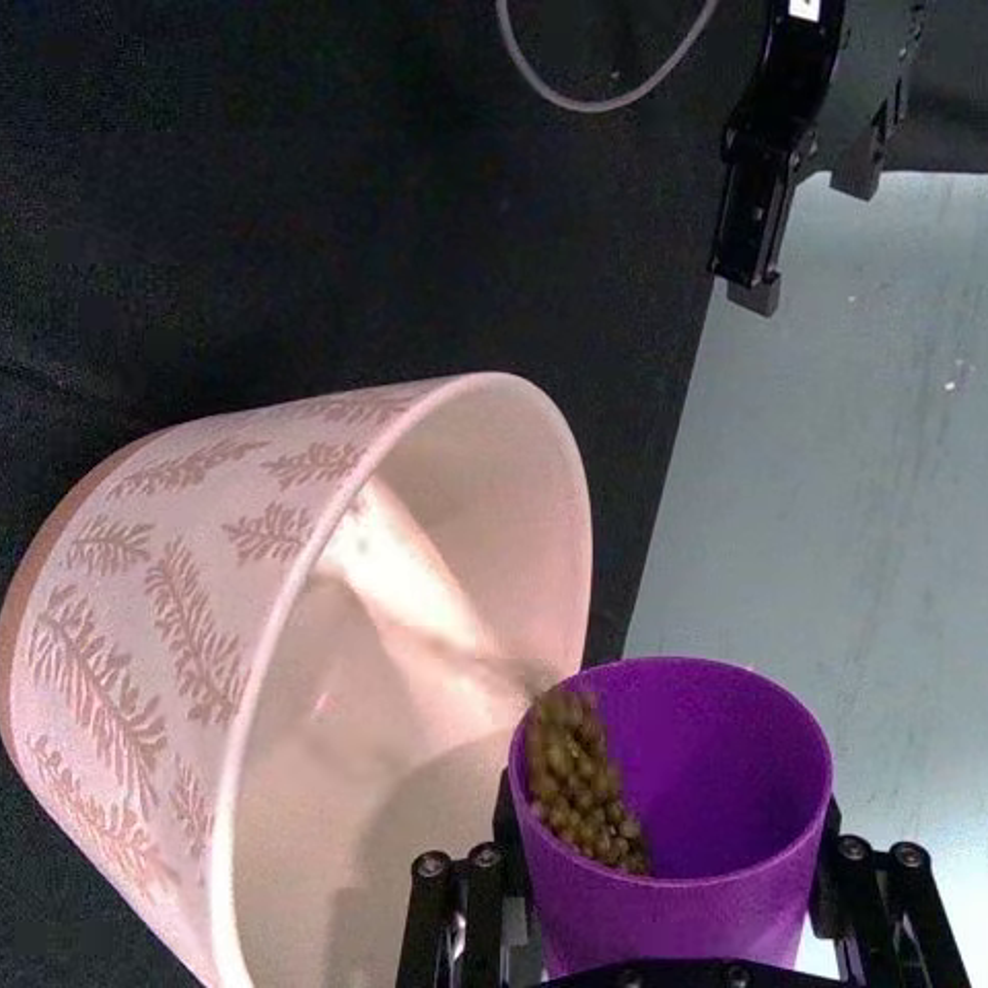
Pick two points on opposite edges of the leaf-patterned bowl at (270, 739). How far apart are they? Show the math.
True size ≈ 13.5 cm
Edges: (3, 735), (576, 659)
Size in the image = sqrt((576 - 3)^2 + (735 - 659)^2) = 578 px
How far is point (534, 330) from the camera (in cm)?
34.0
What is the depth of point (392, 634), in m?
0.237
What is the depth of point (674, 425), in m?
0.553
